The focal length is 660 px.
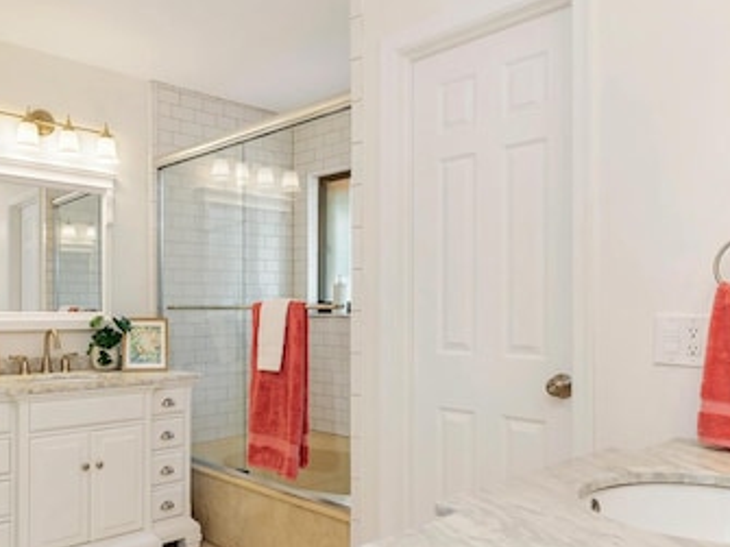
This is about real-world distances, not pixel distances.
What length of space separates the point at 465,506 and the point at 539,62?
147 cm

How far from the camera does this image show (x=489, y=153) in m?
2.19

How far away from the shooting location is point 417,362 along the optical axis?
233cm

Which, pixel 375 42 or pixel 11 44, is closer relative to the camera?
pixel 375 42

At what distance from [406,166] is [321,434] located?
1684 millimetres

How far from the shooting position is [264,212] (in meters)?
3.59

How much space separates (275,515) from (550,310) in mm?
1561

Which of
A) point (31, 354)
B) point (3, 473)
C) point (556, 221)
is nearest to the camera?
point (556, 221)

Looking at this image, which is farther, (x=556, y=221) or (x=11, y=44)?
(x=11, y=44)

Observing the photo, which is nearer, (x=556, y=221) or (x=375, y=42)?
(x=556, y=221)

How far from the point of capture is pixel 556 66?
2.07 metres

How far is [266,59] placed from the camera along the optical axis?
3.42 metres

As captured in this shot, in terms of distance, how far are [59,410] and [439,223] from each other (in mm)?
1707

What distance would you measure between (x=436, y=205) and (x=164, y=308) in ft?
6.18

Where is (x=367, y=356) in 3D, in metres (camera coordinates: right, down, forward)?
(0.00, 0.30, 2.41)

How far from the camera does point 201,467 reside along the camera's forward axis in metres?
3.28

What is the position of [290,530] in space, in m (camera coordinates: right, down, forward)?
(-0.33, 1.11, 2.78)

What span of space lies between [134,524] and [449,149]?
2.09 metres

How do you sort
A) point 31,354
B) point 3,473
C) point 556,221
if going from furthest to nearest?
point 31,354
point 3,473
point 556,221

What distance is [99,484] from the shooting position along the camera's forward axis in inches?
106

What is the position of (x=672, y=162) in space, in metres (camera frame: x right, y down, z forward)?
(0.76, -0.27, 1.79)

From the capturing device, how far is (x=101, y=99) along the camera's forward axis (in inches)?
134

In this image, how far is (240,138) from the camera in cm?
320
